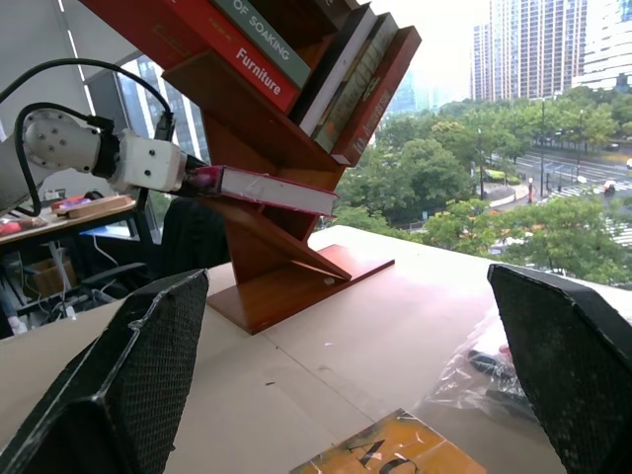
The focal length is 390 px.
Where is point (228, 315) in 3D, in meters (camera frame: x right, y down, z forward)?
(-0.120, 0.113, 0.556)

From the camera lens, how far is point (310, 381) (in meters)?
0.40

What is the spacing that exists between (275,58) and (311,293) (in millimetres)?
322

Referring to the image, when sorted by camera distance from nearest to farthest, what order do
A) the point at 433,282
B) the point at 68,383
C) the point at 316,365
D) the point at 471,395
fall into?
the point at 68,383, the point at 471,395, the point at 316,365, the point at 433,282

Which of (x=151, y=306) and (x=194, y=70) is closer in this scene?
(x=151, y=306)

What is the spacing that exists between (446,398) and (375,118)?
366mm

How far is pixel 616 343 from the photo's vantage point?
6.1cm

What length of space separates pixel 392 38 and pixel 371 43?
3.9 centimetres

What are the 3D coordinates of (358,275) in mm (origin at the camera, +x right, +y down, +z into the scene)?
(73, 60, 610)

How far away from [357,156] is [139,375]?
50.1 cm

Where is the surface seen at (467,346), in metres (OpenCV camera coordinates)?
(0.140, 0.099, 0.350)

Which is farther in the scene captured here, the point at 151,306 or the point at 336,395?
the point at 336,395

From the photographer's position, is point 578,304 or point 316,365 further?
point 316,365

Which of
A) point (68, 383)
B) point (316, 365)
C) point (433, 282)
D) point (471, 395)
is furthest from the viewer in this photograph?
point (433, 282)

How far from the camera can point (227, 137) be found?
0.62 meters

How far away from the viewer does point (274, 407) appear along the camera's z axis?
37.0 centimetres

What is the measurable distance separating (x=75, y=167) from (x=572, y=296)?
0.41 meters

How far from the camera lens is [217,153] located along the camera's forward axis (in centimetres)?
61.6

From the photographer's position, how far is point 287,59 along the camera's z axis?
0.43 meters

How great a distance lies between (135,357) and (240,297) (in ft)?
1.82

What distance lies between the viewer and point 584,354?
0.216 feet

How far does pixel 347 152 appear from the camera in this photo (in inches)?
20.75

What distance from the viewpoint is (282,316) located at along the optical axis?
532 mm
